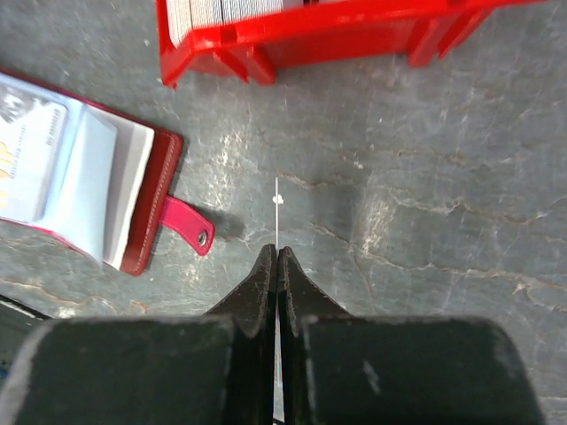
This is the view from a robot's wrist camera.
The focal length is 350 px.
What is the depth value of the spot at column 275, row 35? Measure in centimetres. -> 14.3 centimetres
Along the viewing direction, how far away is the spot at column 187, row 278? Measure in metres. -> 0.246 metres
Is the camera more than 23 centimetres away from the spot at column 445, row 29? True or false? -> false
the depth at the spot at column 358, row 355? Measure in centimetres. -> 3.2 centimetres
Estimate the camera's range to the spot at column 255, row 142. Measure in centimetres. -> 22.5 centimetres
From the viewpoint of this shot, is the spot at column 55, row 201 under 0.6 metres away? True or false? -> true
